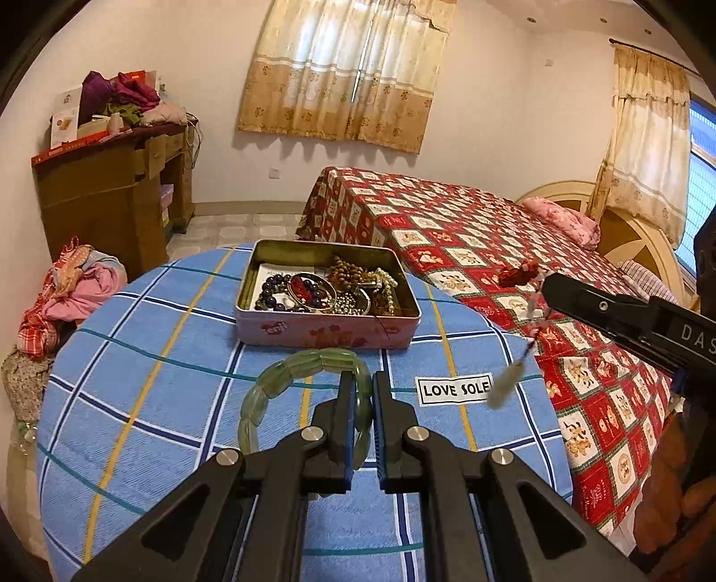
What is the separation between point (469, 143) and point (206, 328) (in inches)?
108.28

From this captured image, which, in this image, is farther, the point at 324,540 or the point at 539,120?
the point at 539,120

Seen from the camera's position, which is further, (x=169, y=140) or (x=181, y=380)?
(x=169, y=140)

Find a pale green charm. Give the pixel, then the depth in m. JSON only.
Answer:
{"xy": [503, 384], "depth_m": 0.278}

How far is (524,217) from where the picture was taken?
1462 mm

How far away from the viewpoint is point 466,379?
29.1 cm

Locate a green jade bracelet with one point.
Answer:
(273, 389)

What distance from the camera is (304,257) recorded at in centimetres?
39.0

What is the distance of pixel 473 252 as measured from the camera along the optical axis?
0.620m

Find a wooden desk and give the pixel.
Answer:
(112, 192)

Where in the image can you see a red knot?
(519, 273)

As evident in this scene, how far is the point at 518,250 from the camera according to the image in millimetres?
789

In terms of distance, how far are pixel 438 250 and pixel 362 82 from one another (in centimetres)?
185.1

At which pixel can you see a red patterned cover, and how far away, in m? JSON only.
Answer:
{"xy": [492, 250], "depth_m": 0.674}

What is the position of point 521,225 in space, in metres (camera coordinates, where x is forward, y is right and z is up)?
(1.203, 0.825, 0.427)

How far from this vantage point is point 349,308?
341 mm

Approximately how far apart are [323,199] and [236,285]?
1.038 meters

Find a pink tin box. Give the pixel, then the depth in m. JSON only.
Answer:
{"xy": [329, 334], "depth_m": 0.284}

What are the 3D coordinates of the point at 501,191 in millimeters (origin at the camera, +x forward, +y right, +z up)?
(2335, 1413, 1176)

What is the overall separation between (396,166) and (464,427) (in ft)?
7.806

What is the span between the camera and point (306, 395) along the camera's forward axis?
0.803 feet

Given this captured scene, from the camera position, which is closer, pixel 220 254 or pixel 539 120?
pixel 220 254

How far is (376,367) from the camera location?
288 mm
